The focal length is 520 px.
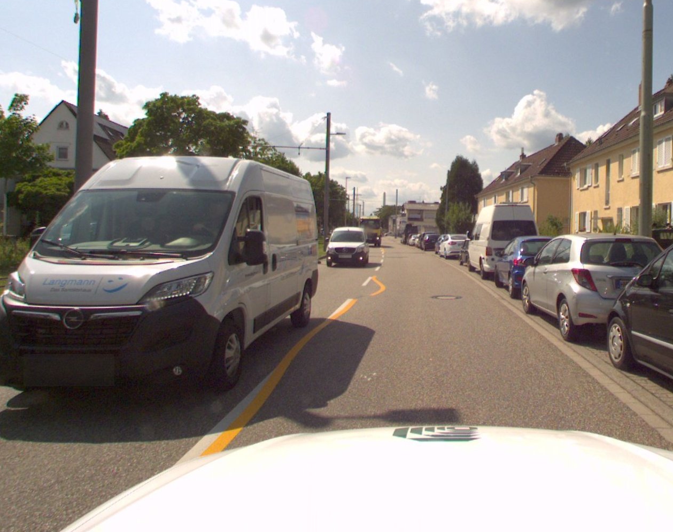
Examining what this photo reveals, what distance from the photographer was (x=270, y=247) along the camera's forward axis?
6109 millimetres

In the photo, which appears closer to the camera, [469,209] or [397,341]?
[397,341]

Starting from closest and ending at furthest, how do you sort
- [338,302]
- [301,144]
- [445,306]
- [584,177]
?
[445,306]
[338,302]
[584,177]
[301,144]

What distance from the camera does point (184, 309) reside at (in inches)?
203

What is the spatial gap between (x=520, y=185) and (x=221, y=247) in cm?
4466

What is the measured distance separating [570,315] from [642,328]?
6.08 feet

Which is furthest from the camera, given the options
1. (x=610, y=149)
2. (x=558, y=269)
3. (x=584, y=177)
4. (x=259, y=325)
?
(x=584, y=177)

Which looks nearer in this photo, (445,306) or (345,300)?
(445,306)

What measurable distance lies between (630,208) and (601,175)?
15.6ft

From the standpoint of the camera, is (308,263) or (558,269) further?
(308,263)

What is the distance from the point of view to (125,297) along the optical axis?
4922 mm

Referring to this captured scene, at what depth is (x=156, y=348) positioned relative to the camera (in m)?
5.17

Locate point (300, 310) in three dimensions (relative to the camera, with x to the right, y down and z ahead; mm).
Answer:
(-542, 720, 9062)

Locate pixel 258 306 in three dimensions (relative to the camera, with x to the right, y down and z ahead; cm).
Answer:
(-85, 45, 630)

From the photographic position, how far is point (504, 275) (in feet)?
41.4

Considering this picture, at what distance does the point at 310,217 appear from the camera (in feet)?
29.8

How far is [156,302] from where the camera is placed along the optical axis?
213 inches

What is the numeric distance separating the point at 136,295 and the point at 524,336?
202 inches

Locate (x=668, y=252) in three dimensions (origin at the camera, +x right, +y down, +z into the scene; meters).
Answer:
(3.19, -0.11, 4.50)

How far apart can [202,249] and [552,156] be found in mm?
42364

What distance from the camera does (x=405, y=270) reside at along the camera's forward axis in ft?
67.7

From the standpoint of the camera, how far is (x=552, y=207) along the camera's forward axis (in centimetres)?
4103

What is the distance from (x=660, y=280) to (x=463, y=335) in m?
3.31
